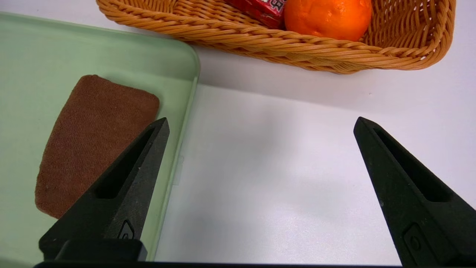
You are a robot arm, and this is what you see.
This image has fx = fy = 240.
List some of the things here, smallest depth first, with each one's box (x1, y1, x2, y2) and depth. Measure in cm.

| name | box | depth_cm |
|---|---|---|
| orange fruit | [284, 0, 372, 41] | 20.3 |
| brown cloth | [35, 75, 159, 218] | 21.2 |
| brown wicker basket | [96, 0, 456, 73] | 22.3 |
| green plastic tray | [0, 13, 199, 267] | 28.7 |

